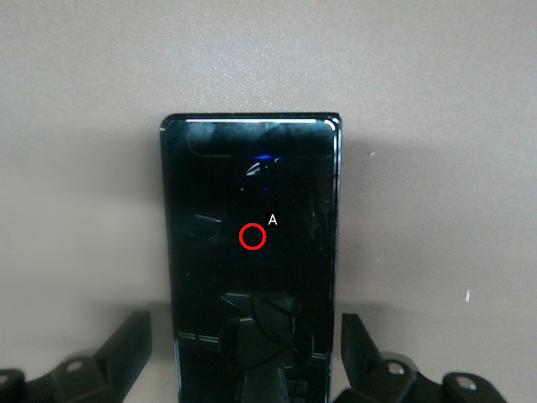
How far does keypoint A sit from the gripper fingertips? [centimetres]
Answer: 6
